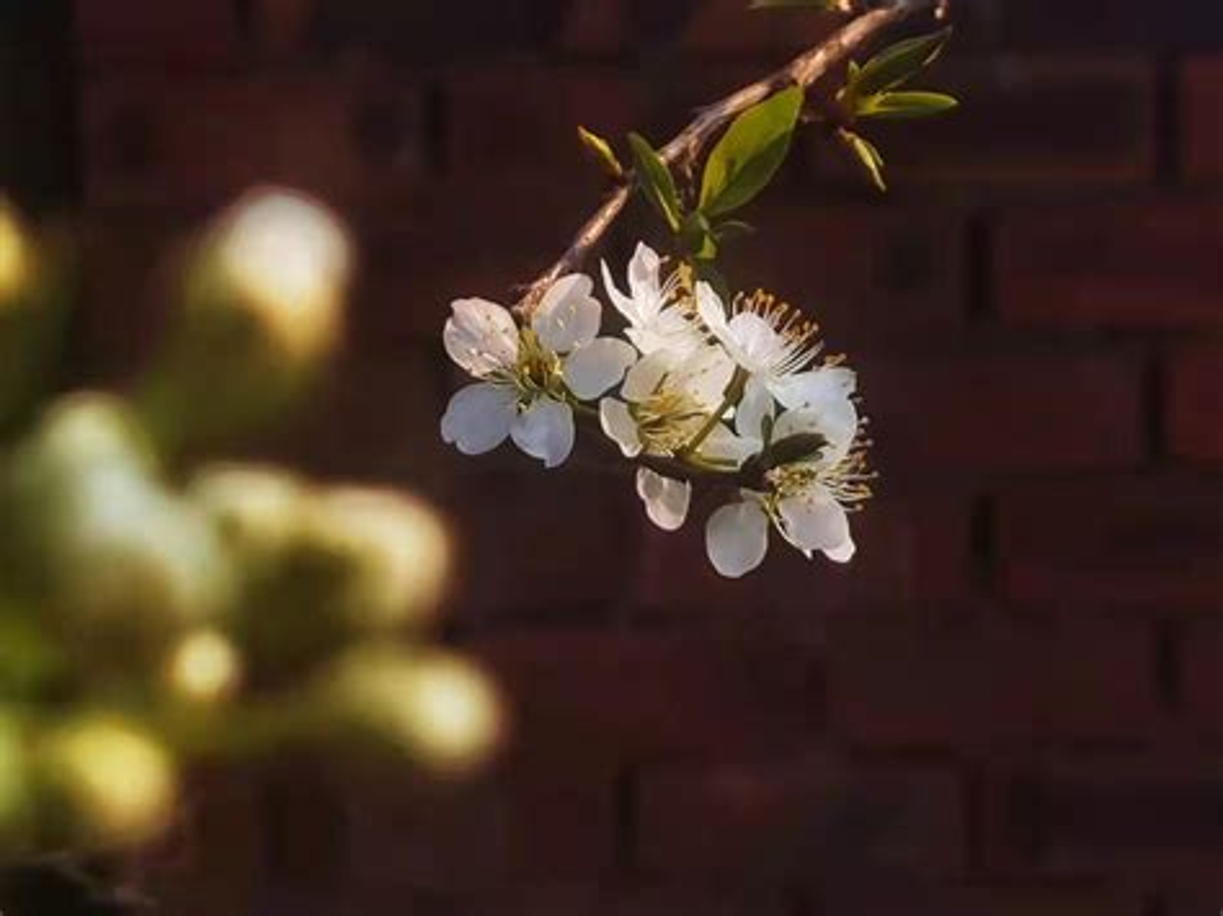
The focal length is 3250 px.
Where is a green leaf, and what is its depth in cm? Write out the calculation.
Location: (749, 153)
Edges: (705, 212), (798, 89)
Size in pixels = √((798 - 705)² + (212 - 89)²) = 154 px
True size ≈ 2.1 cm
Distance = focal length · true size / size in pixels = 3250 · 2.1 / 154 = 44.3 cm
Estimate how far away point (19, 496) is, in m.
0.609
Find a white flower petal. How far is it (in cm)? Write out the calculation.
Location: (816, 388)
Edges: (775, 393), (855, 380)
Size in pixels = √((855 - 775)² + (393 - 380)²) = 81 px
True size ≈ 1.2 cm
Distance = focal length · true size / size in pixels = 3250 · 1.2 / 81 = 48.1 cm
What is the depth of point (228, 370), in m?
0.676
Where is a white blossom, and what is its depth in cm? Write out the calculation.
Location: (530, 370)
Edges: (445, 439), (599, 313)
Size in pixels = √((599 - 445)² + (439 - 313)²) = 199 px
True size ≈ 2.9 cm
Distance = focal length · true size / size in pixels = 3250 · 2.9 / 199 = 47.4 cm
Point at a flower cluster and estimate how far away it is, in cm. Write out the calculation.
Location: (674, 401)
Edges: (447, 323), (865, 473)
Size in pixels = √((865 - 447)² + (473 - 323)²) = 444 px
True size ≈ 6.3 cm
Distance = focal length · true size / size in pixels = 3250 · 6.3 / 444 = 46.1 cm
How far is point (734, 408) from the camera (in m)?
0.462
